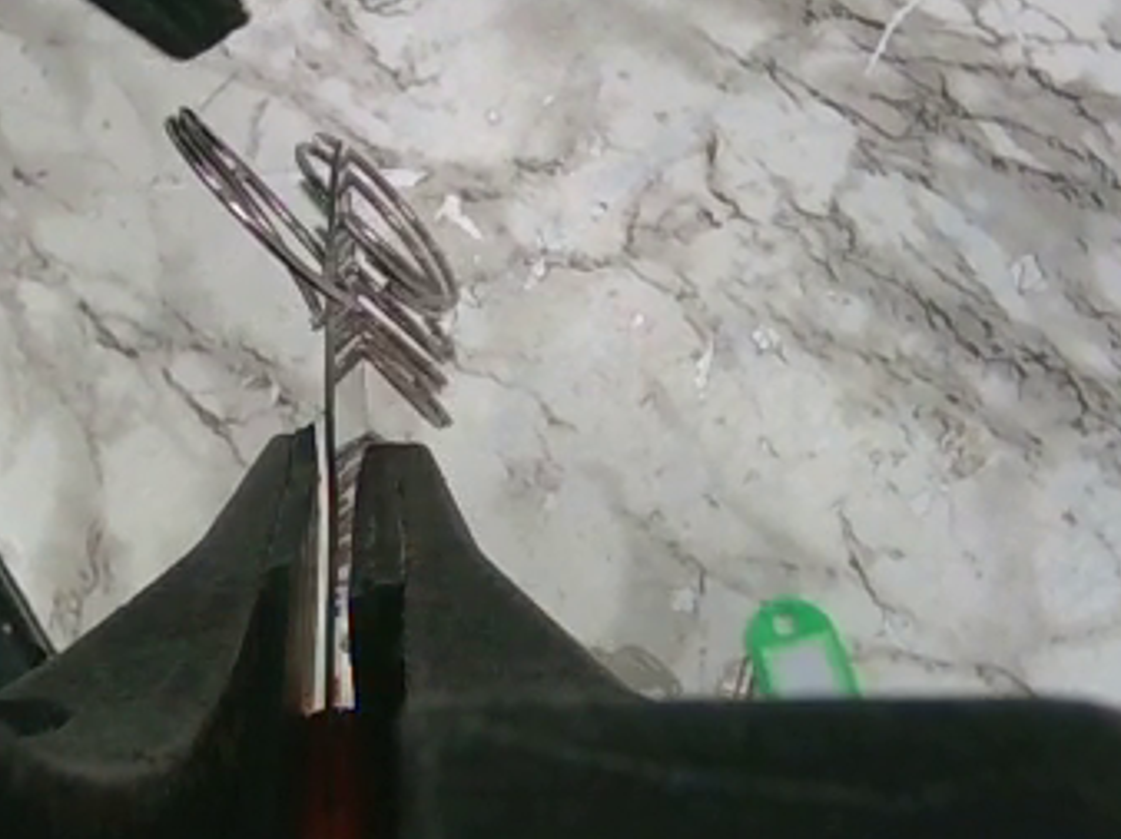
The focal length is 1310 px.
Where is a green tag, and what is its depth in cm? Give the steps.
Location: (794, 645)
Endpoints: (748, 650), (841, 645)
Size in pixels = sqrt((841 - 748)**2 + (650 - 645)**2) = 93 px
Actual size ~ 2.2 cm
Depth = focal length * actual size / size in pixels = 1310 * 2.2 / 93 = 31.0 cm
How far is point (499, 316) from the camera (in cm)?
37.8
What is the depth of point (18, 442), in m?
0.413
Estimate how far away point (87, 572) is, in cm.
39.1
